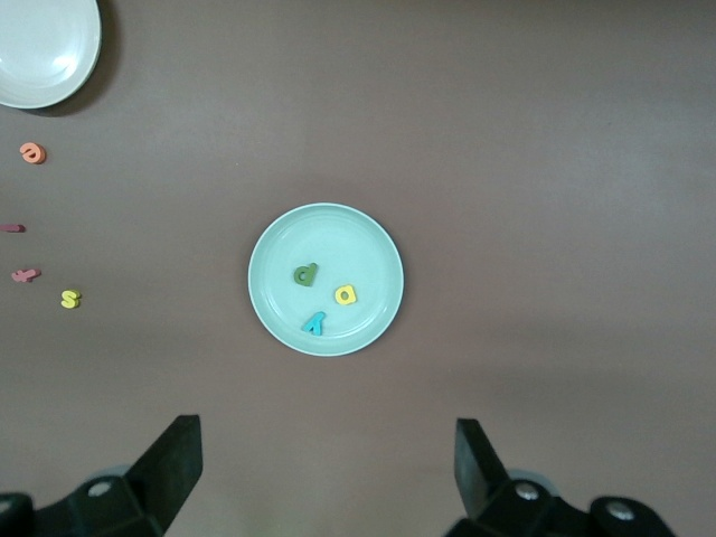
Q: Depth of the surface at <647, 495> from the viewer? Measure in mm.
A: 608
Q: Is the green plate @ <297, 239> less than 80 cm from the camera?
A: Yes.
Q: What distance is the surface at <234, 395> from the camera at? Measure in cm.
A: 60.8
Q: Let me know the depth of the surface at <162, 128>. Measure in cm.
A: 55.3
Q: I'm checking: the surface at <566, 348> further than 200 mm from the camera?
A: Yes.
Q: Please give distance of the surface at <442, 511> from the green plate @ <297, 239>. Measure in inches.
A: 17.4
